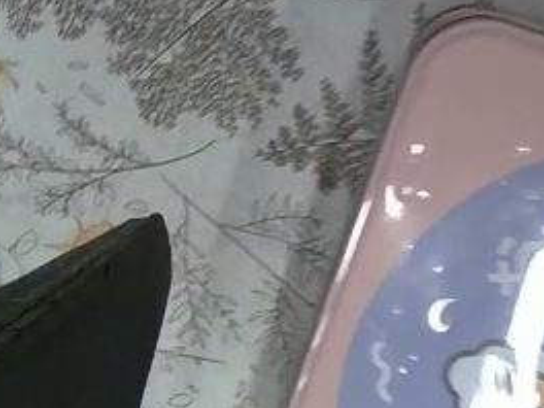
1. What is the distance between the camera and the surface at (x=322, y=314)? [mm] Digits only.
236
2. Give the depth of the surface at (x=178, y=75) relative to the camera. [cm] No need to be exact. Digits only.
28
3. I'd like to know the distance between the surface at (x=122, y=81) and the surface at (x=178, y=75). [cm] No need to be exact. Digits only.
2
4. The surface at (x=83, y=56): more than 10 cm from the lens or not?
Yep
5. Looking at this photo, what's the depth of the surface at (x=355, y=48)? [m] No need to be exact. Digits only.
0.27
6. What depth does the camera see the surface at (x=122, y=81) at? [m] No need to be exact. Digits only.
0.29
